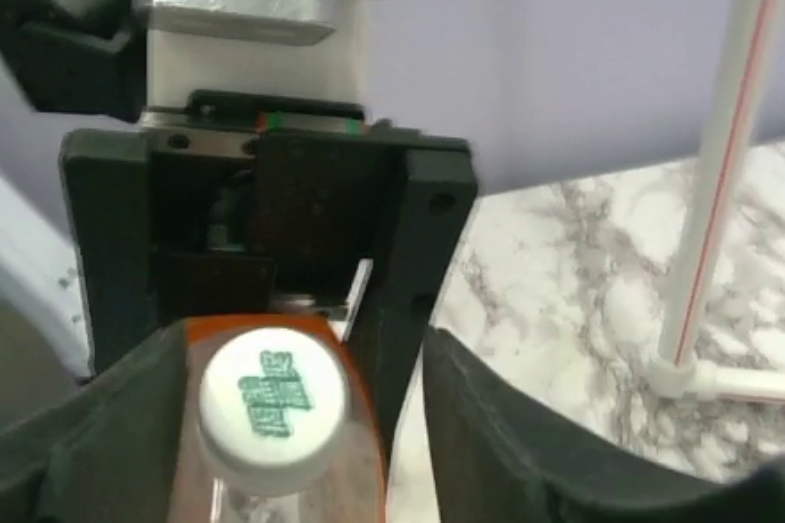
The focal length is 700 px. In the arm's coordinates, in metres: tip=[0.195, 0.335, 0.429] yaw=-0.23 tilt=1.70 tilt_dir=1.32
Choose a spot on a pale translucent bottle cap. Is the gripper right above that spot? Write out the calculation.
Pale translucent bottle cap: at (272, 391)
Where the gripper would land: (313, 361)
Offset right in the image ≈ -0.009 m
Offset up in the image ≈ -0.006 m
Image right, in the arm's axes = (cos(yaw), sin(yaw)) = (cos(-0.23), sin(-0.23)) = (0.974, -0.228)
Image up, in the arm's axes = (-sin(yaw), cos(yaw)) = (0.228, 0.974)
Move = offset right × image right + offset up × image up = -0.009 × (0.974, -0.228) + (-0.006) × (0.228, 0.974) = (-0.010, -0.004) m
New position = tip + move = (0.195, 0.335) + (-0.010, -0.004) = (0.185, 0.331) m
Length of the move = √((-0.010)² + (-0.004)²) = 0.011 m
Lined up (within 0.02 m)? 0.011 < 0.02, so yes
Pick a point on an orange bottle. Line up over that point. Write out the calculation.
Orange bottle: at (277, 520)
Where the gripper would land: (313, 361)
Offset right in the image ≈ -0.015 m
Offset up in the image ≈ -0.019 m
Image right, in the arm's axes = (cos(yaw), sin(yaw)) = (cos(-0.23), sin(-0.23)) = (0.974, -0.228)
Image up, in the arm's axes = (-sin(yaw), cos(yaw)) = (0.228, 0.974)
Move = offset right × image right + offset up × image up = -0.015 × (0.974, -0.228) + (-0.019) × (0.228, 0.974) = (-0.019, -0.015) m
New position = tip + move = (0.195, 0.335) + (-0.019, -0.015) = (0.176, 0.320) m
Length of the move = √((-0.019)² + (-0.015)²) = 0.024 m
Lined up to begin with (within 0.02 m)? 0.024 ≥ 0.02, so no
